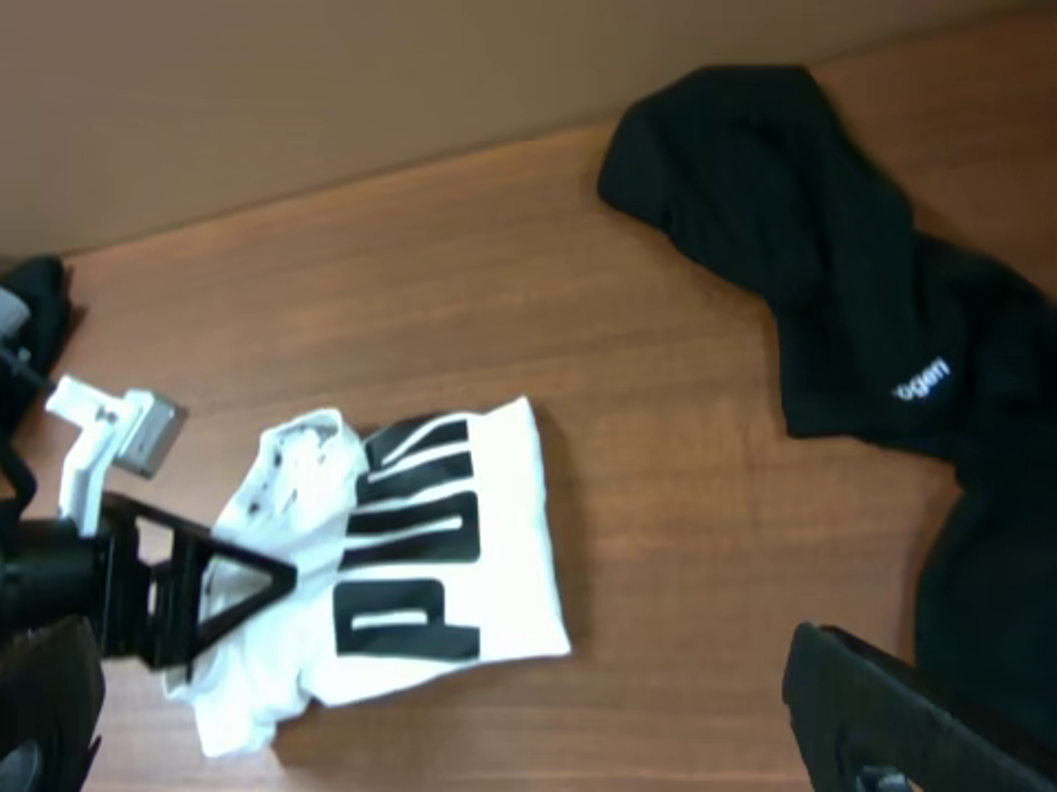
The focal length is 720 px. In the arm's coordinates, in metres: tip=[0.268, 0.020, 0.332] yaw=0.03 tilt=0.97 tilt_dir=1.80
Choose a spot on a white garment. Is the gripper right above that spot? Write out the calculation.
White garment: pixel (423, 601)
Where the gripper would land: (638, 763)
Offset right in the picture: about -0.108 m
Offset up in the picture: about 0.082 m
Picture right, in the arm's axes = (cos(yaw), sin(yaw)) = (cos(0.03), sin(0.03)) = (1.000, 0.030)
Picture up, in the arm's axes = (-sin(yaw), cos(yaw)) = (-0.030, 1.000)
Move = offset right * picture right + offset up * picture up = -0.108 * (1.000, 0.030) + 0.082 * (-0.030, 1.000) = (-0.110, 0.079) m
Target = tip + move = (0.268, 0.020) + (-0.110, 0.079) = (0.158, 0.099) m
Distance to move = sqrt((-0.110)^2 + 0.079^2) = 0.135 m
Lined up (within 0.02 m)? 0.135 >= 0.02, so no
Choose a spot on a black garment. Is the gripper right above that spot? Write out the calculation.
Black garment: pixel (976, 375)
Where the gripper would land: (638, 763)
Offset right in the picture: about 0.200 m
Offset up in the picture: about 0.178 m
Picture right, in the arm's axes = (cos(yaw), sin(yaw)) = (cos(0.03), sin(0.03)) = (1.000, 0.030)
Picture up, in the arm's axes = (-sin(yaw), cos(yaw)) = (-0.030, 1.000)
Move = offset right * picture right + offset up * picture up = 0.200 * (1.000, 0.030) + 0.178 * (-0.030, 1.000) = (0.195, 0.184) m
Target = tip + move = (0.268, 0.020) + (0.195, 0.184) = (0.463, 0.204) m
Distance to move = sqrt(0.195^2 + 0.184^2) = 0.268 m
Lined up (within 0.02 m)? 0.268 >= 0.02, so no
